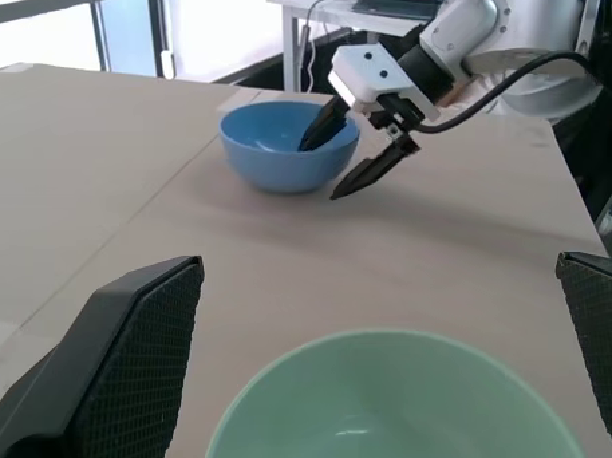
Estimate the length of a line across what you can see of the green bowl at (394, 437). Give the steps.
Physical size ≈ 13.7 cm
Endpoints: (213, 437), (572, 437)
Size in the image = 572 - 213 = 359 px
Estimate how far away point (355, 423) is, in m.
0.258
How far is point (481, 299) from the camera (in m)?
0.363
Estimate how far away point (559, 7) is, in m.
0.347
